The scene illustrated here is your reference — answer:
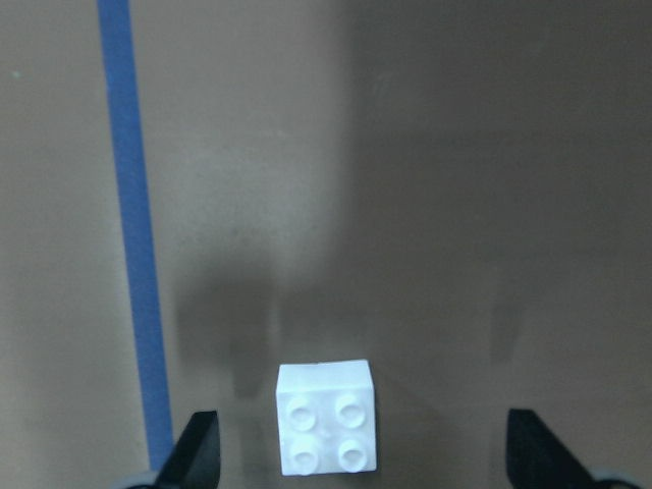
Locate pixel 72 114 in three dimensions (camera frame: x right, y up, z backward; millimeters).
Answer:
(-85, 44, -157)

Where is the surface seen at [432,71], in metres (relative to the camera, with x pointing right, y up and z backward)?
(0.034, 0.058, -0.157)

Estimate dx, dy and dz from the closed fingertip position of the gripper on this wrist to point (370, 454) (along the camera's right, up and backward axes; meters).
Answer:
(0.002, -0.013, 0.000)

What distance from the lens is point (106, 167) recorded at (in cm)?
16.1

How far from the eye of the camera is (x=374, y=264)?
0.169 metres

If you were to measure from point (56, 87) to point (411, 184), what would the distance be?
0.123 metres

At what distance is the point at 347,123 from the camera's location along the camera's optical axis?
159mm

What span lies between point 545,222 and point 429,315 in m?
0.053

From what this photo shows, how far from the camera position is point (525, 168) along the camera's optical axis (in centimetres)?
16.4

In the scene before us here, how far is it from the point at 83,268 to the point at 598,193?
7.23 inches

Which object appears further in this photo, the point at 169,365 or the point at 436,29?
the point at 169,365

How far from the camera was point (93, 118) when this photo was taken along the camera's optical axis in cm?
15.8

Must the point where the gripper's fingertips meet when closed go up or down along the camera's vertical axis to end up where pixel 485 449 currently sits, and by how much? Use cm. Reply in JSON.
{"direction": "down", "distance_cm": 2.2}

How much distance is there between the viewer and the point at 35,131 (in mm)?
158

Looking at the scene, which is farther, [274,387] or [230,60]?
[274,387]

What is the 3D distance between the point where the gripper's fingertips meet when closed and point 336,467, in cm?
2.0

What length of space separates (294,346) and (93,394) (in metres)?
0.078

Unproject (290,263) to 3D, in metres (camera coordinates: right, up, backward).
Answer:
(-0.013, -0.006, -0.169)

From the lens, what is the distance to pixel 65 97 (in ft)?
0.512

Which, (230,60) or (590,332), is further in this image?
(590,332)

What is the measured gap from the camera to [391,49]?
15.5 centimetres

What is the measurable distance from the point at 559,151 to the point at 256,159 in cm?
10.4

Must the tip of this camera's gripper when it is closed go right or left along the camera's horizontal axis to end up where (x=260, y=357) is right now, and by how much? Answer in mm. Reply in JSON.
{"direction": "left", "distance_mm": 38}

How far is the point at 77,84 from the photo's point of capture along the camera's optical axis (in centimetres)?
15.5

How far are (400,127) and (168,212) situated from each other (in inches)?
3.34
